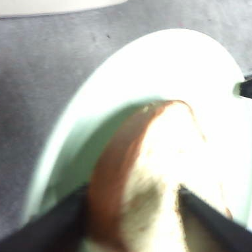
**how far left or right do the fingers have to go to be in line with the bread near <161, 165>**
right: 1.2 cm

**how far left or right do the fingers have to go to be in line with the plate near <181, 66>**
right: 2.8 cm

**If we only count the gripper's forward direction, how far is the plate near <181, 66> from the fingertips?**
6.1 cm

